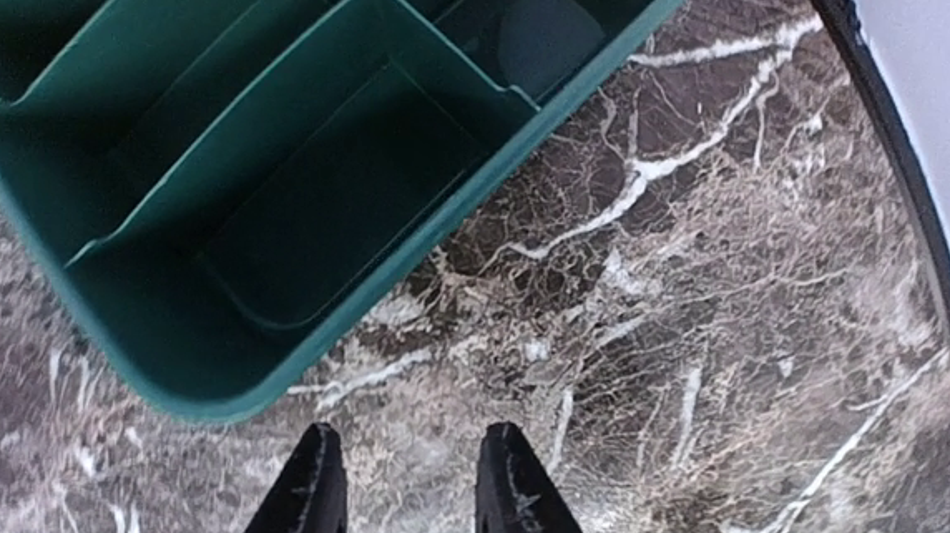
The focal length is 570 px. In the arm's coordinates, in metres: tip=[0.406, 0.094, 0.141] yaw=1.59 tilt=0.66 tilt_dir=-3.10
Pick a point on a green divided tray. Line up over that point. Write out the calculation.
Green divided tray: pixel (332, 97)
Where the gripper would land: (423, 349)
Offset right in the image ≈ -0.031 m
Offset up in the image ≈ 0.090 m
Image right, in the arm's axes = (cos(yaw), sin(yaw)) = (cos(1.59), sin(1.59)) = (-0.019, 1.000)
Image up, in the arm's axes = (-sin(yaw), cos(yaw)) = (-1.000, -0.019)
Move = offset right · image right + offset up · image up = -0.031 · (-0.019, 1.000) + 0.090 · (-1.000, -0.019) = (-0.089, -0.033) m
Target = tip + move = (0.406, 0.094) + (-0.089, -0.033) = (0.317, 0.061) m
Length of the move = √((-0.089)² + (-0.033)²) = 0.095 m
Lined up before the move (within 0.02 m)? 0.095 ≥ 0.02, so no
